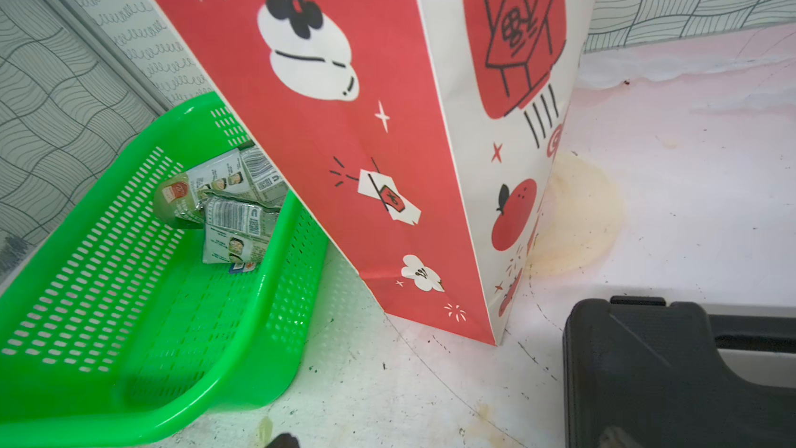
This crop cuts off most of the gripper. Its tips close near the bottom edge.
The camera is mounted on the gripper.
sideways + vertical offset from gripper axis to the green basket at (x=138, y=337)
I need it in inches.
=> It's 12.8 inches left and 4.9 inches down in the gripper's frame.
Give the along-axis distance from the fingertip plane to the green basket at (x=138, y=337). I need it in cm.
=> 20.2 centimeters more.
